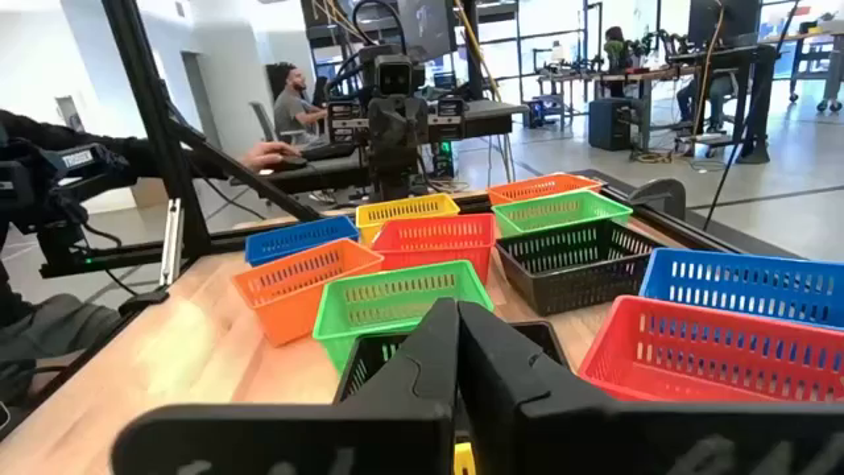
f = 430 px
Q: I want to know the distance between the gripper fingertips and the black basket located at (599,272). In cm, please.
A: approximately 37.3cm
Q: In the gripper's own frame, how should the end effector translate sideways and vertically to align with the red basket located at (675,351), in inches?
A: right: 7.5in and down: 5.6in
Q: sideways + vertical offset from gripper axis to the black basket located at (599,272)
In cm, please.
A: right: 17.4cm and down: 13.0cm
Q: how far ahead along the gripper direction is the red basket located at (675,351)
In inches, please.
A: approximately 7.2in
